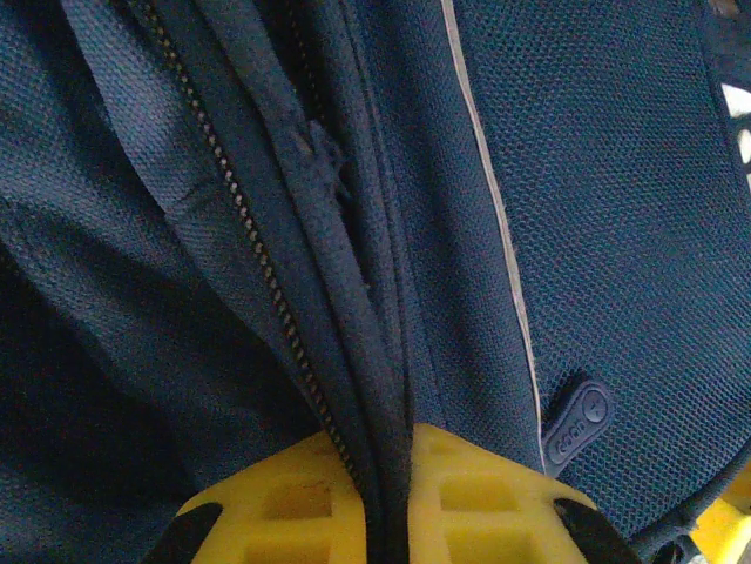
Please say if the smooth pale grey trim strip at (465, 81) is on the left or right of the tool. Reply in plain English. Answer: Easy: right.
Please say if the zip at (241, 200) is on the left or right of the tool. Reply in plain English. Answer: Easy: left.
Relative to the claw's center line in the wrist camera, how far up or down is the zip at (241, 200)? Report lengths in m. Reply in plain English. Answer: 0.053 metres up in the tool frame.
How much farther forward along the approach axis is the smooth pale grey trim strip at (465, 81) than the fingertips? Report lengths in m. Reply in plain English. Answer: That'd be 0.054 metres.
